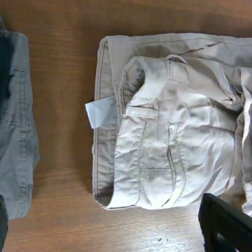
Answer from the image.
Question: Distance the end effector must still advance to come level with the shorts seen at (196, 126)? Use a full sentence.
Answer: The along-axis distance from the fingertips to the shorts seen at (196, 126) works out to 9.3 inches.

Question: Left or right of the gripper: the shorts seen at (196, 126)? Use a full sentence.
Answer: In this image, the shorts seen at (196, 126) sit on the gripper's right.

